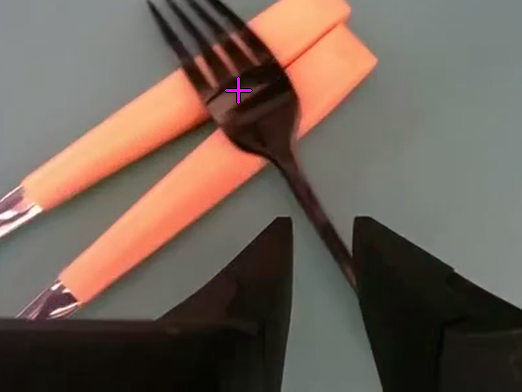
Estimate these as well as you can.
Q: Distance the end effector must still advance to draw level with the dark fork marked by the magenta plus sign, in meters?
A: 0.026
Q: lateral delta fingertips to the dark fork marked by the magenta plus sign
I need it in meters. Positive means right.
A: -0.023
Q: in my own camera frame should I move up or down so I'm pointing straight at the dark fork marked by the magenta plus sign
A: up
